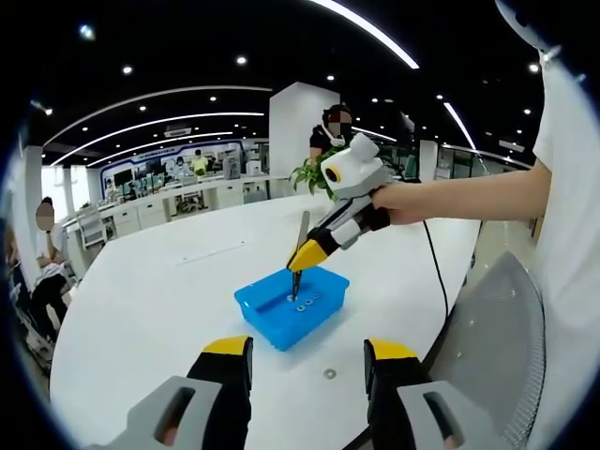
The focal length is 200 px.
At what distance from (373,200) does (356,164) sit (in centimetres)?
5.1

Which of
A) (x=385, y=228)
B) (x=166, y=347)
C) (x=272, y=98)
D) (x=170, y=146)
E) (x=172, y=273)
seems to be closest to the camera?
(x=166, y=347)

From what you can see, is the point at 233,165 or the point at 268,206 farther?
the point at 233,165

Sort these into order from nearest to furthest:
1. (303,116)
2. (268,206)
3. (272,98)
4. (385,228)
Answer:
1. (385,228)
2. (268,206)
3. (303,116)
4. (272,98)

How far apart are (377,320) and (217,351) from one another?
0.299m

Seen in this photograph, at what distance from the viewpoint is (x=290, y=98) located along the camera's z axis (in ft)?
8.466

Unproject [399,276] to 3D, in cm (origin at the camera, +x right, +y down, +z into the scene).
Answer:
(21.5, 8.1, 44.1)

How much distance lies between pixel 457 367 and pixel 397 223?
0.246 meters

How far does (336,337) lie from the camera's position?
11.30 inches

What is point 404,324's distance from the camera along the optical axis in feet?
0.979

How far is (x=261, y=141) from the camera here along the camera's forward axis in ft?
16.176

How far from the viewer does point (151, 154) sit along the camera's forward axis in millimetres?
3759

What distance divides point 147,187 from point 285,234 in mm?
5141

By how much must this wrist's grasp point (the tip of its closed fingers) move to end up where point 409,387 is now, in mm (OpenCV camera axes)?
(33, -5, -64)

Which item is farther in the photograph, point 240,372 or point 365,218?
point 365,218

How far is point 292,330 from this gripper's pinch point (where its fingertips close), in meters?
0.155

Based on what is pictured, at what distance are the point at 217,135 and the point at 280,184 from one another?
3.203m

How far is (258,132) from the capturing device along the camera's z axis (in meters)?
4.874

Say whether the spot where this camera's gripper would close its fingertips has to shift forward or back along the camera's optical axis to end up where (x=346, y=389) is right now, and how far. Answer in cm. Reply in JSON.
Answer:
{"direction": "forward", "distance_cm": 8.3}

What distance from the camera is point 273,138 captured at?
324.1 centimetres

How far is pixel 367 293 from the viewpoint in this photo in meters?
0.386

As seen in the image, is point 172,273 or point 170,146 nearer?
point 172,273

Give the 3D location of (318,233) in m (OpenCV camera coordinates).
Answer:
(0.009, -0.011, 0.246)

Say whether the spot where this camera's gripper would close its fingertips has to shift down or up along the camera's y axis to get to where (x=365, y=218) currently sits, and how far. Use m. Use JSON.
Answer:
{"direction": "up", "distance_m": 0.090}

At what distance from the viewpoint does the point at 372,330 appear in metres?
0.295

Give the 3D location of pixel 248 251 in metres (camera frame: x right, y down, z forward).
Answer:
(-0.184, 0.027, 0.565)

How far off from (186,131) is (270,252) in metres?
5.685
